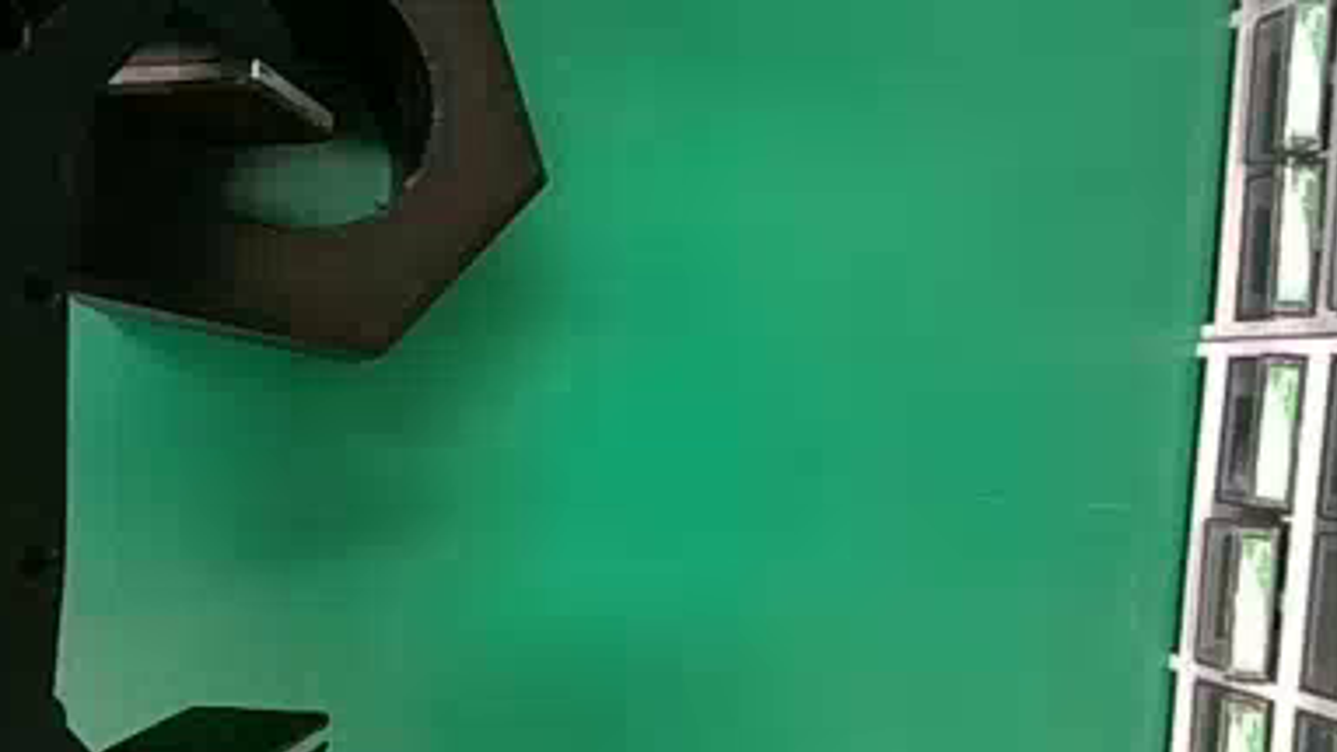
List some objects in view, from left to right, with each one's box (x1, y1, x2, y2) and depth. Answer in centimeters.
1. black plastic box: [1197, 521, 1284, 682], 35.3 cm
2. black plastic box: [1218, 357, 1306, 511], 35.4 cm
3. black plastic box: [1239, 161, 1323, 318], 35.4 cm
4. black plastic box: [1246, 0, 1334, 164], 35.1 cm

